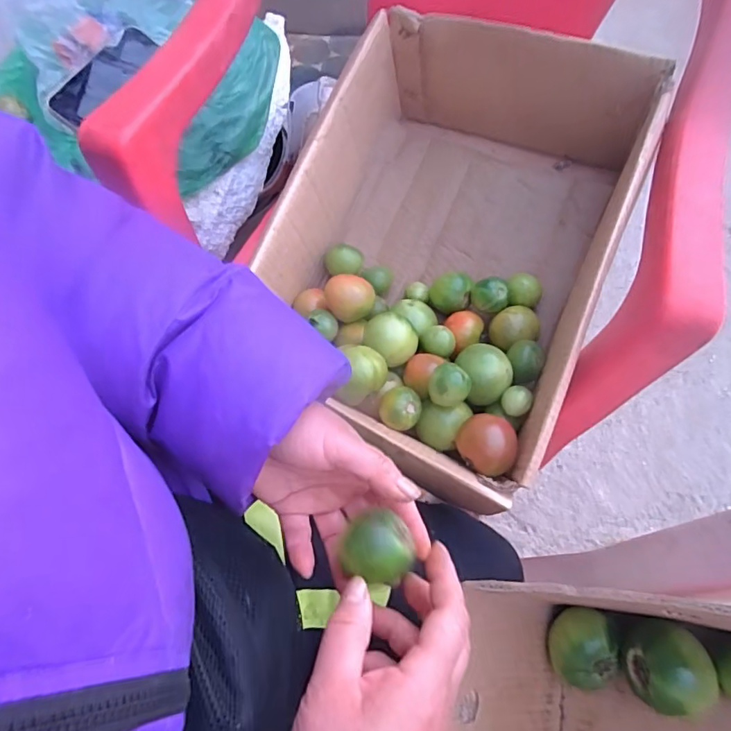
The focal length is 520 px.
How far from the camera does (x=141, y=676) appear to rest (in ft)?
0.591

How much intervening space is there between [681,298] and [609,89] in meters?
0.260

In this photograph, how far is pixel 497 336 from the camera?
1.799ft

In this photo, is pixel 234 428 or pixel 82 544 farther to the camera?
pixel 234 428

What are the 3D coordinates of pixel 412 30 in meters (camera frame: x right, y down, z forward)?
(0.052, -0.369, 0.571)

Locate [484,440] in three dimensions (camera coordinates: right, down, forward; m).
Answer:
(0.104, 0.066, 0.452)

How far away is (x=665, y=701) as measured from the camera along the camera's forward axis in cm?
39.2

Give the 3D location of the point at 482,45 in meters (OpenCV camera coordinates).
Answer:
(0.126, -0.345, 0.558)

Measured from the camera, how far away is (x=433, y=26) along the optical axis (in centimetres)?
56.0

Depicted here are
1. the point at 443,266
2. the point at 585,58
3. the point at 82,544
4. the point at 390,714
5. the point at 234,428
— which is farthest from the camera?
the point at 443,266

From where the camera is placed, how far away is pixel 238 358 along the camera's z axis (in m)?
0.293

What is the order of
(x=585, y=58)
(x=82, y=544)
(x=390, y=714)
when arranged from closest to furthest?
(x=82, y=544)
(x=390, y=714)
(x=585, y=58)

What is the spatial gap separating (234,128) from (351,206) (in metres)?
0.194

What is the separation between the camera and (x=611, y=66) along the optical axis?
1.656 feet

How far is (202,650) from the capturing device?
0.959ft

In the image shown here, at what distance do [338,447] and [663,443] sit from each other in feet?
3.161

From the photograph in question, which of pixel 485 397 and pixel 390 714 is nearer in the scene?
pixel 390 714

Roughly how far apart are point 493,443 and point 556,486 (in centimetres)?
62.5

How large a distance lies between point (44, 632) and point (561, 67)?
2.037ft

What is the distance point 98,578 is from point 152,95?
466mm

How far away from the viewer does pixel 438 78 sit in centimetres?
61.9

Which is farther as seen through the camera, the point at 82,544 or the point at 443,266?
the point at 443,266

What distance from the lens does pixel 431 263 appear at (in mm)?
629
